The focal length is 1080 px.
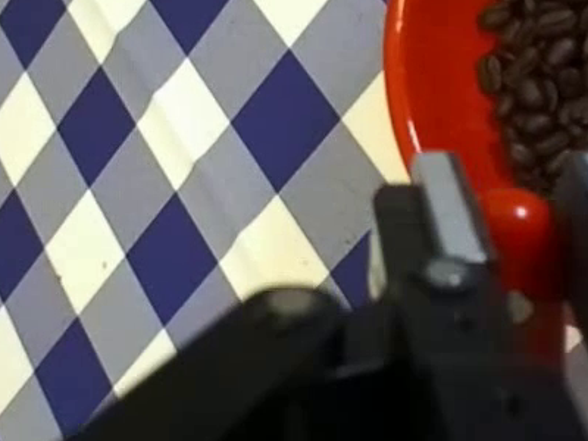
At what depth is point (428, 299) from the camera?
0.126 meters

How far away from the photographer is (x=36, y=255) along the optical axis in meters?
0.539

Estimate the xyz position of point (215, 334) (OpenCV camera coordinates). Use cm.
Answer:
(-0.8, 1.2, 11.9)

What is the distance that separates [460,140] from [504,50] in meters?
0.033

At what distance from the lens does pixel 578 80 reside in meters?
0.329

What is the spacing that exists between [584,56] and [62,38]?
0.289 meters

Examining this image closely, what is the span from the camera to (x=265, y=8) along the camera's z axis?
442 mm

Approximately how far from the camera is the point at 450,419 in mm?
99

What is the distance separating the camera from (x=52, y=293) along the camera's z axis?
20.92 inches

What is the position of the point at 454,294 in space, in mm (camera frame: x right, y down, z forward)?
(19, 8, 126)

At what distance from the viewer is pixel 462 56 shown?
1.136 ft

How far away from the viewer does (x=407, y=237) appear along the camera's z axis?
0.484 ft

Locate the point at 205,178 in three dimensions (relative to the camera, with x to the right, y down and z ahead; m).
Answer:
(-0.038, -0.018, 0.464)

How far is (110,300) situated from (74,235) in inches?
1.60

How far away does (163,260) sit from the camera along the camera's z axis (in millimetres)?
479

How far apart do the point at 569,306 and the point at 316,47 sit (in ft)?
0.918

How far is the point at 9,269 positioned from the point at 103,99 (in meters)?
0.108

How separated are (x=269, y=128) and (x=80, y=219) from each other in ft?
0.413
